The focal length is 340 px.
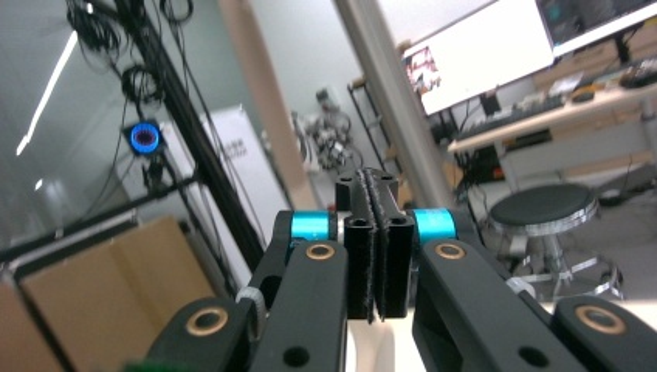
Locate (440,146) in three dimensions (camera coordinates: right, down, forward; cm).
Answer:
(97.5, -33.7, 292.5)

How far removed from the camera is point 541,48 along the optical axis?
1388 millimetres

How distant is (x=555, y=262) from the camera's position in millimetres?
1216

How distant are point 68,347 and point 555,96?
246.4cm

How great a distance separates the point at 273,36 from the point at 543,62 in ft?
8.840

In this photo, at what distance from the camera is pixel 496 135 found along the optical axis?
1.356 meters

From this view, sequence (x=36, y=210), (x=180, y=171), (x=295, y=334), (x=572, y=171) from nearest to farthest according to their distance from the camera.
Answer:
(x=295, y=334), (x=180, y=171), (x=572, y=171), (x=36, y=210)

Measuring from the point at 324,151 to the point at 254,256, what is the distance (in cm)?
182.6

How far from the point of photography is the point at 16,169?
7.437 feet

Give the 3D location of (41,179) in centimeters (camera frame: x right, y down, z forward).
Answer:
(-201.5, -4.4, 234.3)

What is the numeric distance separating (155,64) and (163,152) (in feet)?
1.173

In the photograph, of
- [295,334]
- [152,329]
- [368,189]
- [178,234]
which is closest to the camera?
[295,334]

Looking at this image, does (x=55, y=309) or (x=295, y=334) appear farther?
(x=55, y=309)

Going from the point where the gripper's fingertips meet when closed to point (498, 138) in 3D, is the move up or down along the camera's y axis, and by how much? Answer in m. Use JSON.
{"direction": "up", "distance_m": 0.195}

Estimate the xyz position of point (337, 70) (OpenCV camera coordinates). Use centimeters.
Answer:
(8.1, -109.4, 321.2)

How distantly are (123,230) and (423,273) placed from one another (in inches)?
91.98

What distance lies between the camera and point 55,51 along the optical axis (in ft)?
8.355

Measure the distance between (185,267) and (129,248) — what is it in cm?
33.6

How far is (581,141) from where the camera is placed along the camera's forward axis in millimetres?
1540

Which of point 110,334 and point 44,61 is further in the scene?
point 44,61

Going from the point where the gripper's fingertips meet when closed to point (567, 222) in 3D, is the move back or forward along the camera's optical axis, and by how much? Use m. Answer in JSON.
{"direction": "forward", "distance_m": 0.870}

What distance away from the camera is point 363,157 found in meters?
3.407

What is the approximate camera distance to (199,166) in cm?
147.3

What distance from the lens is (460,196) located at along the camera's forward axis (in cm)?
169.3

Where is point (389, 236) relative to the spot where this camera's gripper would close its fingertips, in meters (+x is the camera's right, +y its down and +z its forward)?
(0.006, 0.006, -0.032)

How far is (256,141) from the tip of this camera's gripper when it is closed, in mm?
2587

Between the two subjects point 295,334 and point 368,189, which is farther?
point 368,189
